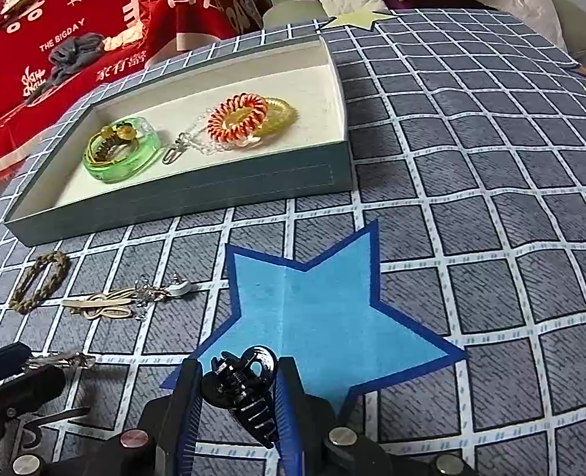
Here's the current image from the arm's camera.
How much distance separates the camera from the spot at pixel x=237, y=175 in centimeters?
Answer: 20.8
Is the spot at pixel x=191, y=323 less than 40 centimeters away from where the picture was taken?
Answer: yes
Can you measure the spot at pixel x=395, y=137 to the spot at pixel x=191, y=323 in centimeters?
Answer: 18.2
